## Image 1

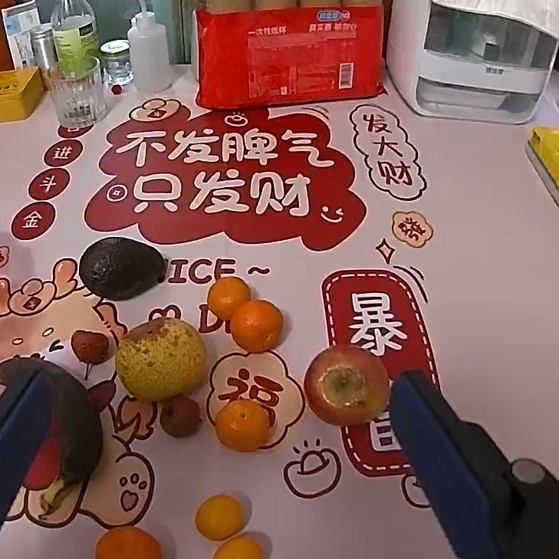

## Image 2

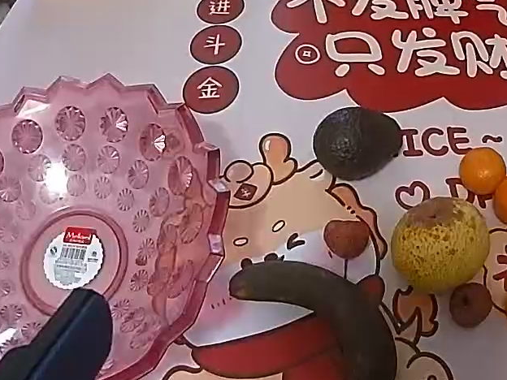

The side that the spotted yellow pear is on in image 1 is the left.
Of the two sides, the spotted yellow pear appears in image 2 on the right.
